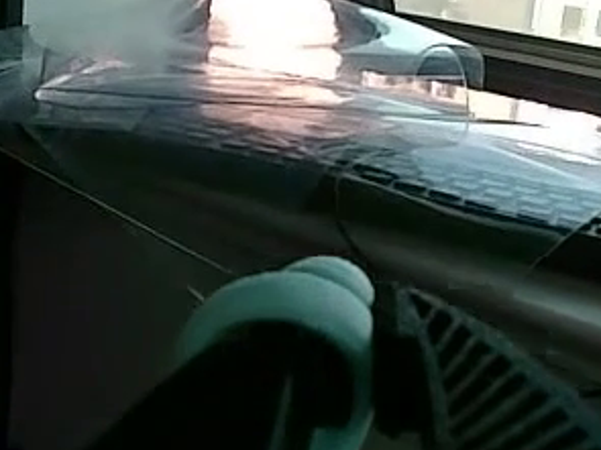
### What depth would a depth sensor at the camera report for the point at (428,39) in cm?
Roughly 63.9cm.

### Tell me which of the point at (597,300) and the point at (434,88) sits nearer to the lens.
Looks like the point at (597,300).

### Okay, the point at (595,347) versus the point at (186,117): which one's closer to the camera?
The point at (595,347) is in front.

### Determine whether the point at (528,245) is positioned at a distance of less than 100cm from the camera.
Yes

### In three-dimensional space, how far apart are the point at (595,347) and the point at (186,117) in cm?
About 25.3cm.

